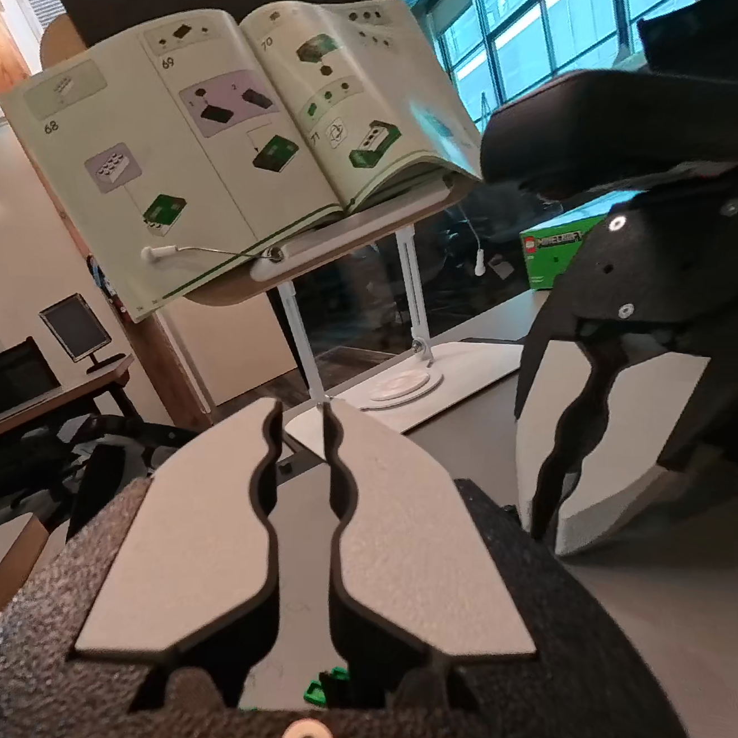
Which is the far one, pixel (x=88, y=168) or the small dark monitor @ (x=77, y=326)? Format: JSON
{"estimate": "small dark monitor @ (x=77, y=326)"}
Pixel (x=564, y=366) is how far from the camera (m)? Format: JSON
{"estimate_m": 0.221}
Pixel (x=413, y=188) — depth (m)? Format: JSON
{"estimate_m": 0.426}
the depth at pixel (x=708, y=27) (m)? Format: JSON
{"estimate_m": 1.345}
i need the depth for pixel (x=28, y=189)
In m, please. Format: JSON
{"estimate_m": 3.057}
